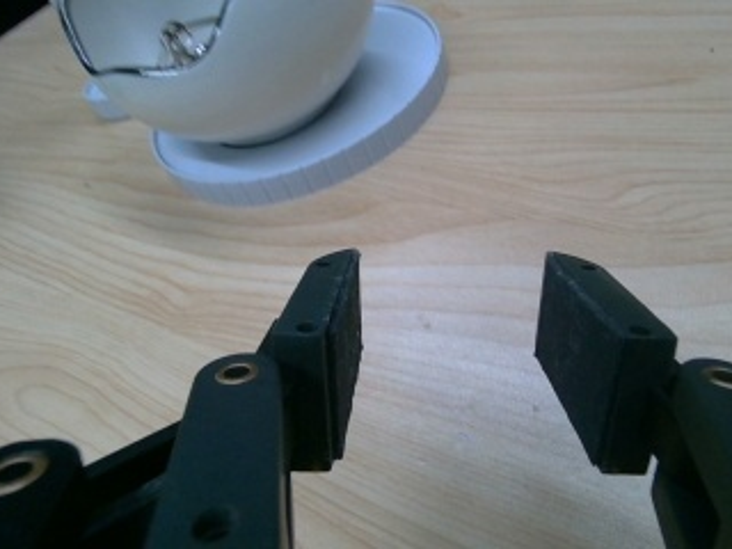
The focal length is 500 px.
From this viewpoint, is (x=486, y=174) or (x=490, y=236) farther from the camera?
(x=486, y=174)

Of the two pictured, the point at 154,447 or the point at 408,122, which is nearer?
the point at 154,447

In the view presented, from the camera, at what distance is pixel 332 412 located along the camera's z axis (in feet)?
0.266

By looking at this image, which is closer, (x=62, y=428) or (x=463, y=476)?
(x=463, y=476)

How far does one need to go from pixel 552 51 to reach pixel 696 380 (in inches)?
9.01

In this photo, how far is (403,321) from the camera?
0.176 m

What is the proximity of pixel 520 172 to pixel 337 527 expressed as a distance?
0.148 metres

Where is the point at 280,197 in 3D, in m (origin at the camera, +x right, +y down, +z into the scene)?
(-0.039, -0.036, 0.235)

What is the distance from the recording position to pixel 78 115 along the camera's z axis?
366mm

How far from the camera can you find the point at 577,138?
20.4cm

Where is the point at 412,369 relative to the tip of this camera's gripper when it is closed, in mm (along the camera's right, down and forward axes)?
(-3, 23, 53)

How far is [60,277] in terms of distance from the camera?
25.4 cm

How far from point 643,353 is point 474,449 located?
0.269ft

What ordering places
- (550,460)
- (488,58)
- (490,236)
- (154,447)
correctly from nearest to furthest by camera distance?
1. (154,447)
2. (550,460)
3. (490,236)
4. (488,58)

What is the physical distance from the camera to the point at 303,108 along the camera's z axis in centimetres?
22.3

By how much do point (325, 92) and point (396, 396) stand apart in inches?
5.50

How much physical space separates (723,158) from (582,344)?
14.4 cm

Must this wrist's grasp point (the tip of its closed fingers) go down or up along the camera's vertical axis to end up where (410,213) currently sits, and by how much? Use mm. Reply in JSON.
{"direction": "up", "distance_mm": 34}

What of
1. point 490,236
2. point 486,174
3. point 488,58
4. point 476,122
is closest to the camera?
point 490,236

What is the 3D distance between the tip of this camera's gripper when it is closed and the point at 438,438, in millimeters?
55

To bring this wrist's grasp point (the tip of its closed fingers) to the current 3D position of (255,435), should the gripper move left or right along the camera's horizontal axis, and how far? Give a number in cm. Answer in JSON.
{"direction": "left", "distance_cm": 3.2}

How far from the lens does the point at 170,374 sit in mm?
195

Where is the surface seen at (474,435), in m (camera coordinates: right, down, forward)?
(0.032, 0.048, 0.144)

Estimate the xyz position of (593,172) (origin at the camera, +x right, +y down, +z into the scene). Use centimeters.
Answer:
(9.1, -4.1, 19.0)

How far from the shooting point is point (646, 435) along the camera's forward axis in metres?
0.074

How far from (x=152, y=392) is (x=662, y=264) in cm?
18.8

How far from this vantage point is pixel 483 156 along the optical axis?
21.4cm
